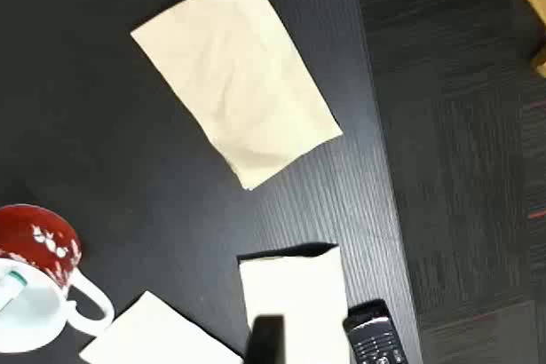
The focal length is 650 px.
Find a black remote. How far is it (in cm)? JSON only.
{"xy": [383, 355], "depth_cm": 74.1}
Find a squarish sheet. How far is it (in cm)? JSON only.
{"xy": [300, 300], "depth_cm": 69.8}
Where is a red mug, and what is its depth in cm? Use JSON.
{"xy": [34, 242], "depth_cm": 54.8}
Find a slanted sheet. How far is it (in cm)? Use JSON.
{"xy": [162, 348], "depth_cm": 69.8}
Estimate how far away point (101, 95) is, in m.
0.55
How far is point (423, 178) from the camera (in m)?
1.74
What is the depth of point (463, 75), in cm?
160.9
